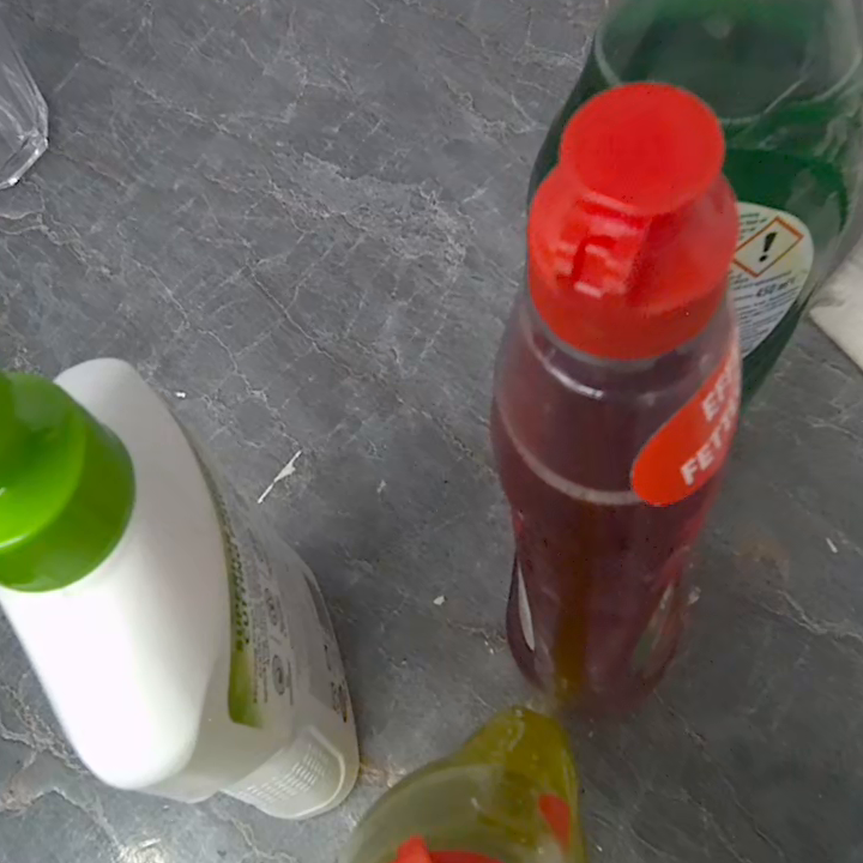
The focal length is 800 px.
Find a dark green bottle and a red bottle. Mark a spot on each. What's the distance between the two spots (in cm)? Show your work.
Dark green bottle: at (735, 17), depth ≈ 16.1 cm
Red bottle: at (615, 397), depth ≈ 12.6 cm
Difference across the image ≈ 8.2 cm
Depth difference = 16.1 - 12.6 = 3.5 cm
Distance = √(difference across the image² + depth difference²) = √(8.2² + 3.5²) = 8.9 cm
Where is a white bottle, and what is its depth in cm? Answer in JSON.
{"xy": [168, 616], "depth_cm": 14.6}
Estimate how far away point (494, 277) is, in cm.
34.6
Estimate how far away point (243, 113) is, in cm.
39.4
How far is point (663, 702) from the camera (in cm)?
27.8
